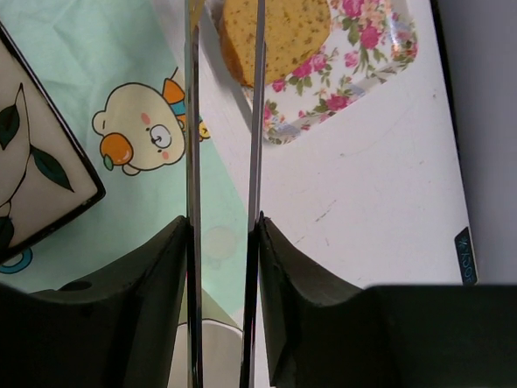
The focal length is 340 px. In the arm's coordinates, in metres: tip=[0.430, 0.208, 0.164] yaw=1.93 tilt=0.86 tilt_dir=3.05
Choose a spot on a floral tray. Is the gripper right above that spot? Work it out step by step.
Floral tray: at (372, 42)
Spot straight below the gripper: (147, 183)
Error right in the image ≈ 0.231 m
Error up in the image ≈ 0.138 m
Image right, in the arm's axes = (cos(yaw), sin(yaw)) = (cos(1.93), sin(1.93)) = (-0.352, 0.936)
Image up, in the arm's axes = (-sin(yaw), cos(yaw)) = (-0.936, -0.352)
Move = error right * image right + error up * image up = 0.231 * (-0.352, 0.936) + 0.138 * (-0.936, -0.352) = (-0.210, 0.168) m
Goal = tip + move = (0.430, 0.208) + (-0.210, 0.168) = (0.220, 0.376) m
Length of the move = sqrt((-0.210)^2 + 0.168^2) = 0.269 m
Lined up (within 0.02 m)? 0.269 >= 0.02, so no
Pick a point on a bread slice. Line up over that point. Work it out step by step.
Bread slice: at (298, 13)
Spot straight below the gripper: (147, 183)
Error right in the image ≈ 0.120 m
Error up in the image ≈ 0.140 m
Image right, in the arm's axes = (cos(yaw), sin(yaw)) = (cos(1.93), sin(1.93)) = (-0.352, 0.936)
Image up, in the arm's axes = (-sin(yaw), cos(yaw)) = (-0.936, -0.352)
Move = error right * image right + error up * image up = 0.120 * (-0.352, 0.936) + 0.140 * (-0.936, -0.352) = (-0.173, 0.063) m
Goal = tip + move = (0.430, 0.208) + (-0.173, 0.063) = (0.257, 0.271) m
Length of the move = sqrt((-0.173)^2 + 0.063^2) = 0.184 m
Lined up to begin with (within 0.02 m)? 0.184 >= 0.02, so no
